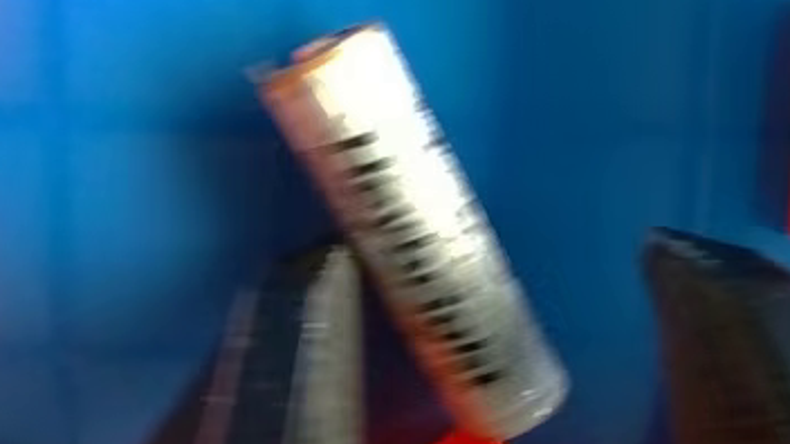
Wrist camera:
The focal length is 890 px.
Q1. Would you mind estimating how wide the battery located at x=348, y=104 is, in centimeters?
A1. Around 1.4 cm

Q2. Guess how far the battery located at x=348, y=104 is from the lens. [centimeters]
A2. Around 9.0 cm

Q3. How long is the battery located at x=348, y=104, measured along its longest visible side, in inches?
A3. Around 2.0 in

